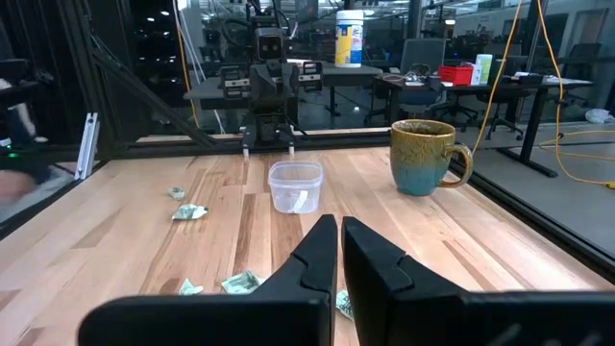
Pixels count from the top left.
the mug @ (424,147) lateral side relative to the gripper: right
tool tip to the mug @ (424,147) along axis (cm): 36.3
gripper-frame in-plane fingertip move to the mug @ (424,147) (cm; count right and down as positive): 15.9, 7.3
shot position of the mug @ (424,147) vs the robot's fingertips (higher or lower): higher
